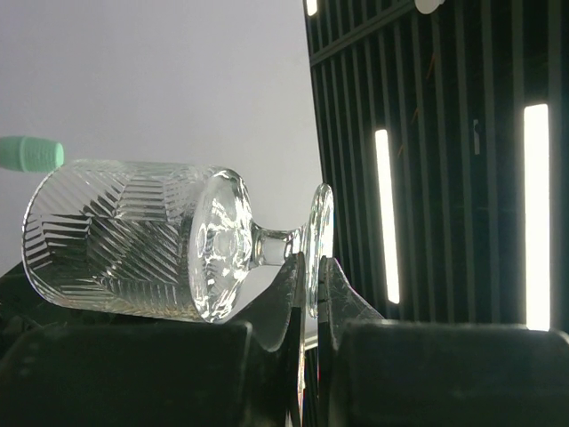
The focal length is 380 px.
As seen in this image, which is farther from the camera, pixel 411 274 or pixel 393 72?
pixel 411 274

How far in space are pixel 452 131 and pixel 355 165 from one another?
3.085ft

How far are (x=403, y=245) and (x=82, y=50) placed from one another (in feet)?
7.120

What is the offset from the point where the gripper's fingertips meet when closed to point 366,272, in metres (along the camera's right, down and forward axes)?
(0.639, 0.444, 2.818)

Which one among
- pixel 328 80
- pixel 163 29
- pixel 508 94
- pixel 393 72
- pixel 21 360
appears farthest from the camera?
pixel 328 80

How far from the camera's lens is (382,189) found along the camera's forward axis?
8.263 ft

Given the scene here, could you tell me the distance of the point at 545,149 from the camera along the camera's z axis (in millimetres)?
1457

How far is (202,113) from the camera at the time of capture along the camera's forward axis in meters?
0.840

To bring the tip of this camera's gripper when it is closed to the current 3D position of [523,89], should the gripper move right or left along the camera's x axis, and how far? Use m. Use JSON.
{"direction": "right", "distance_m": 0.991}

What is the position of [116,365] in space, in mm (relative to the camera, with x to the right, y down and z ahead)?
(-14, 13, 33)

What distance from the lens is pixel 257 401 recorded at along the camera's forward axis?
0.170 ft

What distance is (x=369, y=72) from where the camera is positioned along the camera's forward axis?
96.90 inches

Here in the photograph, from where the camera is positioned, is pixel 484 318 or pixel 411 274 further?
pixel 411 274

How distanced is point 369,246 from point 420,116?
3.603ft

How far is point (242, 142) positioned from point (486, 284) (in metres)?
1.648

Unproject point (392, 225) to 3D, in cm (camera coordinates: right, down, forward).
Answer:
(72.4, 8.0, 251.4)

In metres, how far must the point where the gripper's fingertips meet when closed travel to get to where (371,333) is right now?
0.111

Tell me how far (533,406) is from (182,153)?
2.780 ft

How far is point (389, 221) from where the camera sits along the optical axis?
8.300 feet

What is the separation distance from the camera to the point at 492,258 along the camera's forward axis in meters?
1.839

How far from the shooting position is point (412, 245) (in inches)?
94.76

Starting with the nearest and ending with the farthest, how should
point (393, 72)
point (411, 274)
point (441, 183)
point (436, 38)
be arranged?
point (436, 38) → point (441, 183) → point (393, 72) → point (411, 274)

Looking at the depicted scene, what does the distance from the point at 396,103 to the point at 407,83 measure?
0.466 feet

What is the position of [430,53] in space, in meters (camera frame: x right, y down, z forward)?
(0.775, -0.845, 1.967)

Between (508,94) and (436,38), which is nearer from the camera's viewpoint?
(508,94)

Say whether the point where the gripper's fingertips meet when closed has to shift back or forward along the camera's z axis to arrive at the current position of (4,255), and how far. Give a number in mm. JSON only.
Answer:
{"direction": "forward", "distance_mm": 572}

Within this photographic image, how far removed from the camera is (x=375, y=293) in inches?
114.16
